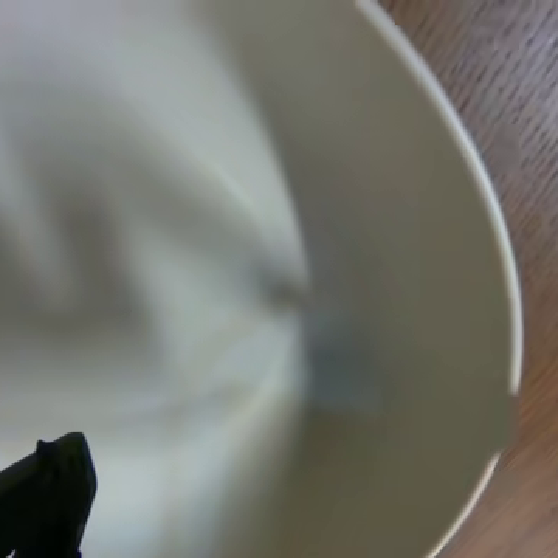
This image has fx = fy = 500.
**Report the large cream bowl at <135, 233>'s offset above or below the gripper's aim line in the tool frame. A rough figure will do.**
0.03m up

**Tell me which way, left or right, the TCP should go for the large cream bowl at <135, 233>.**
Left

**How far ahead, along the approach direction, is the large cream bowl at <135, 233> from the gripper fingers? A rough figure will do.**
Approximately 0.05m

